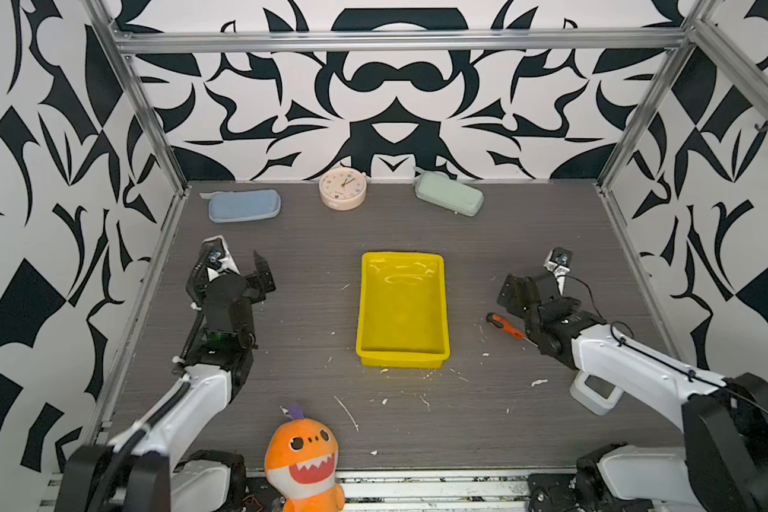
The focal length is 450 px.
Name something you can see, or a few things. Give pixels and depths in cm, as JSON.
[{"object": "orange shark plush toy", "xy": [301, 455], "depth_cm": 71.5}, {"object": "pink round alarm clock", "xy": [342, 190], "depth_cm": 118.3}, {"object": "green pencil case", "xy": [437, 188], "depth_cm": 119.5}]
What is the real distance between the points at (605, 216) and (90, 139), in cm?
122.8
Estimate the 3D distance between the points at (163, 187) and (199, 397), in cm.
85.9
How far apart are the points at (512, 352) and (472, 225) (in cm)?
35.1
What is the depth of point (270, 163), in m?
1.238
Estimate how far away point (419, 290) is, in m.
1.028
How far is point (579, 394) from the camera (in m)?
0.838
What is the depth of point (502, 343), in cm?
94.2
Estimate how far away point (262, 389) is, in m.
0.885
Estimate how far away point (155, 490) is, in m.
0.424
